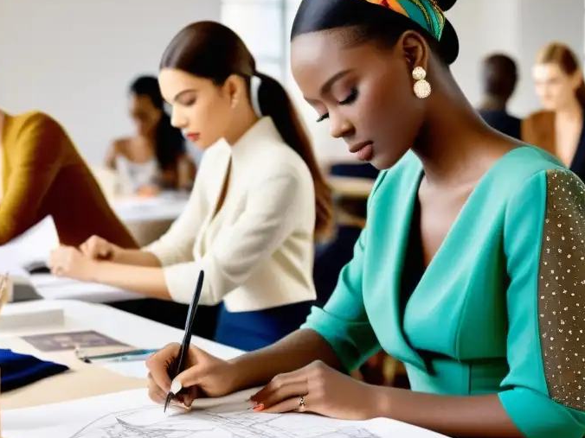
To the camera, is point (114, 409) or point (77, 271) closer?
point (114, 409)

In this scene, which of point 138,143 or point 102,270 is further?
point 138,143

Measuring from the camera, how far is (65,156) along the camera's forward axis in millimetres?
3038

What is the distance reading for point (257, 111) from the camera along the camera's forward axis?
95.3 inches

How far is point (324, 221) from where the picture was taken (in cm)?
249

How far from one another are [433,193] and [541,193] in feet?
0.66

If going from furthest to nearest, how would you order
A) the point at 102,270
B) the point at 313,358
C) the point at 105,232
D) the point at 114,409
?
the point at 105,232 → the point at 102,270 → the point at 313,358 → the point at 114,409

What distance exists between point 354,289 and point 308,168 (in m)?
0.97

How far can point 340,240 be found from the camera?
10.4 ft

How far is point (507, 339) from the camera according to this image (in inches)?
48.6

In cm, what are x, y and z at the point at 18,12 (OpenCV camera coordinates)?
(-164, -124, 639)

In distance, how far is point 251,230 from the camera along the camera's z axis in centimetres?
227

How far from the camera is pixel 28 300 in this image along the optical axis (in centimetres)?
208

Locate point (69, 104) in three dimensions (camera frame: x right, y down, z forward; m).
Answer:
(-1.38, -0.72, 6.61)

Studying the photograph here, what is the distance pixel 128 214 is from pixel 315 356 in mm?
3056

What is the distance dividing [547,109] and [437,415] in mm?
4404

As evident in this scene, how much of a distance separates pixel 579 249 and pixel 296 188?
3.92 feet

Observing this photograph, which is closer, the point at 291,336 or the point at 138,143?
the point at 291,336

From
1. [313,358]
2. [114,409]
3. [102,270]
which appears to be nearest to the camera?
[114,409]

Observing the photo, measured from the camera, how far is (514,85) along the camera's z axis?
18.5 feet

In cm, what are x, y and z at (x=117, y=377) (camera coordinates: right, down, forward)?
(-23, 21, 141)

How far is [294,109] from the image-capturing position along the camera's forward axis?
8.02 ft

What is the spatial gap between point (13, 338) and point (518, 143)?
2.88 feet
